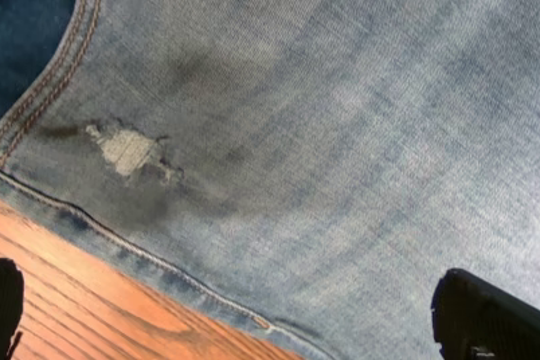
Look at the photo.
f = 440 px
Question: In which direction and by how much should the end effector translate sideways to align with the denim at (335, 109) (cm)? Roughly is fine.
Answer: Right: 4 centimeters.

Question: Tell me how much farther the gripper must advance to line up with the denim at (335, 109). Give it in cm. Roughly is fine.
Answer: 10 centimeters.

